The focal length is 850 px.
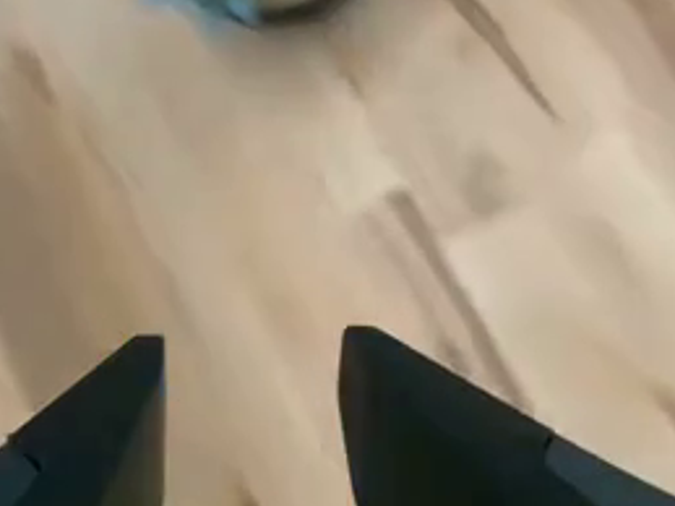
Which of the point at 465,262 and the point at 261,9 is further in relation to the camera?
the point at 465,262

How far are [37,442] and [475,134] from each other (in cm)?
34.7

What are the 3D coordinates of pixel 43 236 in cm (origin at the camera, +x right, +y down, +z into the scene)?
(-16.0, -0.9, 44.0)

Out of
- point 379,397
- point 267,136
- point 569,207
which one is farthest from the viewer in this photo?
point 267,136

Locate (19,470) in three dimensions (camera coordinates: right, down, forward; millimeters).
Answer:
(-25, 17, 65)

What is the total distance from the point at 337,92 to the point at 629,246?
146 millimetres

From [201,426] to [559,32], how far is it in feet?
0.81

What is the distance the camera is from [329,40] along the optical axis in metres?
0.42

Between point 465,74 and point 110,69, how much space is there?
0.18 metres

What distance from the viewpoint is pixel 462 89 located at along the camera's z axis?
0.40 meters

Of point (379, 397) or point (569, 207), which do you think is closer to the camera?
point (379, 397)

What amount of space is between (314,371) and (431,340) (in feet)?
0.18

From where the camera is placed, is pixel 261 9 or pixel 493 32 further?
pixel 493 32

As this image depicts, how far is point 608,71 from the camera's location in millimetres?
389

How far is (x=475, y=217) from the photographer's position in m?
0.40

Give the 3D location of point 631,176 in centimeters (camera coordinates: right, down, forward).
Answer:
(12.2, -3.3, 38.3)

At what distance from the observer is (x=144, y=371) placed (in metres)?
0.09

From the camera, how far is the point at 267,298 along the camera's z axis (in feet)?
1.35

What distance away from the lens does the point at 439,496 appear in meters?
0.08

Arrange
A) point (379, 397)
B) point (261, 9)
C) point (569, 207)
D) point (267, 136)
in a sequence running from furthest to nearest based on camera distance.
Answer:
point (267, 136), point (569, 207), point (261, 9), point (379, 397)

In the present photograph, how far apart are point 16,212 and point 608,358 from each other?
0.989 ft

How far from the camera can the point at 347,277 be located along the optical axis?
1.324 feet

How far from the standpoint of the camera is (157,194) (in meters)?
0.43
